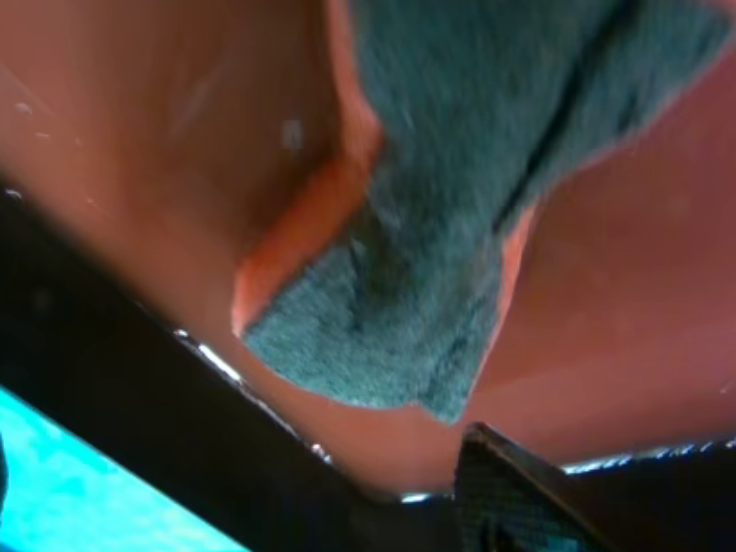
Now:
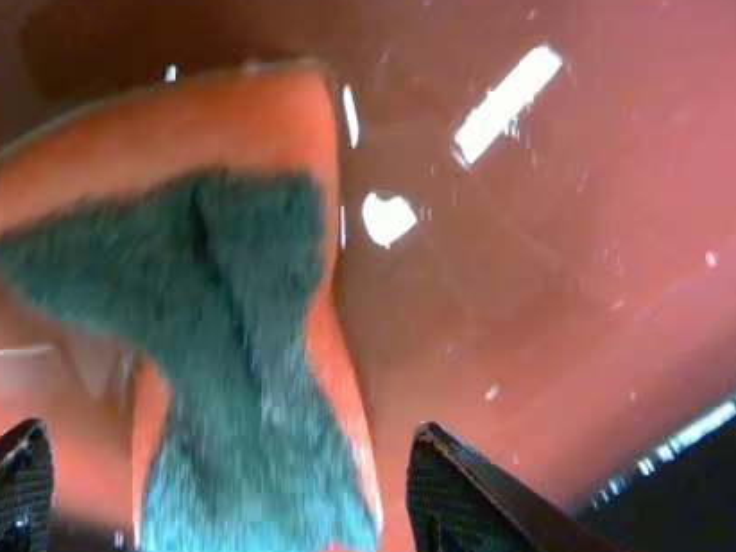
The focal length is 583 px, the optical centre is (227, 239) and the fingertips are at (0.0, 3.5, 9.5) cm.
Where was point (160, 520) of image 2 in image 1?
[288, 317]
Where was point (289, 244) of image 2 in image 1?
[666, 77]
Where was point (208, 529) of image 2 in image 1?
[334, 343]
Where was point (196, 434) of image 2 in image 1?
[381, 247]
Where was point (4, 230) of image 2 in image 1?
out of view
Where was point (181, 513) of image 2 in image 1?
[313, 319]
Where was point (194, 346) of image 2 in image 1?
[503, 141]
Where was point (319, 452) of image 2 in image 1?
[471, 313]
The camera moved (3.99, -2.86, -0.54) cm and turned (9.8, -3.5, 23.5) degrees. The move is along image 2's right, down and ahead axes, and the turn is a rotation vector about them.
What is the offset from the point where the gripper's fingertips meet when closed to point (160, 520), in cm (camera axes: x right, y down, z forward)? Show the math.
Same point in image 1: (288, 317)
Lens distortion: small
Corrected for the turn = (288, 317) rotated by (-9.8, 3.5, -23.5) degrees = (374, 380)
Shift in x = 374 − 160 = 214 px
Pixels from centre = 374 − 227 = 147 px
Depth = (focal length × move right − pixels from centre × move ahead) / shift = (583 × 3.99 − 147 × (-0.54)) / 214 = (2326.17 − (-79.38)) / 214 = 2405.55 / 214 = 11.2 cm
Right of the camera = (x − centre x) × depth / focal length = (160 − 227) × 11.2 / 583 = -1.3 cm
Down from the camera = (y − centre y) × depth / focal length = (520 − 239) × 11.2 / 583 = 5.4 cm
From the fingertips = (right, down, depth) − fingertips = (-1.3, 5.4, 11.2) − (0.0, 3.5, 9.5) = (-1.3, 1.9, 1.7) cm
Would closing now pinch that exact spot? no
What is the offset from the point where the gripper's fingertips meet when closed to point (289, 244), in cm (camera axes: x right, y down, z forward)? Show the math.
Same point in image 1: (666, 77)
Lens distortion: small
Corrected for the turn = (666, 77) rotated by (-9.8, 3.5, -23.5) degrees = (614, 9)
Shift in x = 614 − 289 = 325 px
Pixels from centre = 614 − 227 = 387 px
Depth = (focal length × move right − pixels from centre × move ahead) / shift = (583 × 3.99 − 387 × (-0.54)) / 325 = (2326.17 − (-208.98)) / 325 = 2535.15 / 325 = 7.8 cm
Right of the camera = (x − centre x) × depth / focal length = (289 − 227) × 7.8 / 583 = 0.8 cm
Down from the camera = (y − centre y) × depth / focal length = (244 − 239) × 7.8 / 583 = 0.1 cm
From the fingertips = (right, down, depth) − fingertips = (0.8, 0.1, 7.8) − (0.0, 3.5, 9.5) = (0.8, -3.4, -1.7) cm
Would closing now pinch that exact spot? no
